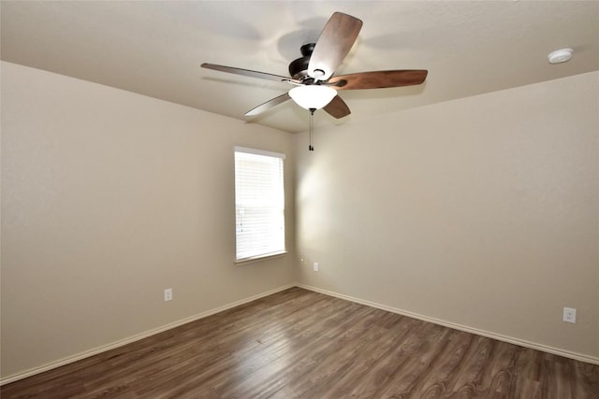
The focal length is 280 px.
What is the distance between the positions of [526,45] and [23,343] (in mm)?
4266

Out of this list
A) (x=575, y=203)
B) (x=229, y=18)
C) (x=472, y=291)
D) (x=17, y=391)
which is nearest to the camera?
(x=229, y=18)

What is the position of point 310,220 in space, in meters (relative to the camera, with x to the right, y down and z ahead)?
(0.16, 0.31, 4.20)

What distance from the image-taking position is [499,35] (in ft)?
5.97

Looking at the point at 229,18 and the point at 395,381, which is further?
the point at 395,381

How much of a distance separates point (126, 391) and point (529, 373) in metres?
3.03

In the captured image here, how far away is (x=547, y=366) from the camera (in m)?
2.27

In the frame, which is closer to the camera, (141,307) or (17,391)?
(17,391)

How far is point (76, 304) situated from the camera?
2.39 metres

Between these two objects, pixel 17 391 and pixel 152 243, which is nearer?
pixel 17 391

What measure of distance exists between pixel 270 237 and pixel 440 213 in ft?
7.31

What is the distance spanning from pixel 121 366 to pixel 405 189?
3.24m

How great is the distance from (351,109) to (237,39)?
5.70 ft

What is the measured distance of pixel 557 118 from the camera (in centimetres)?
244

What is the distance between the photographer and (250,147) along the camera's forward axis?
3.77 metres

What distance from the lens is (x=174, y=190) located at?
303 centimetres

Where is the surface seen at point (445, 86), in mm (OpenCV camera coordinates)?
(1352, -1052, 2613)

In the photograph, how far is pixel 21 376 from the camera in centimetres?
214

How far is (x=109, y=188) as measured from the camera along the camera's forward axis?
2582mm

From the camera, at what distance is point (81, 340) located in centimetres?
242

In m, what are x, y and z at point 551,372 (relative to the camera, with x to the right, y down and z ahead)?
(1.97, 1.35, 2.20)

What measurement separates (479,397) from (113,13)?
131 inches

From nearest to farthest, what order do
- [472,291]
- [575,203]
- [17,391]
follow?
[17,391]
[575,203]
[472,291]
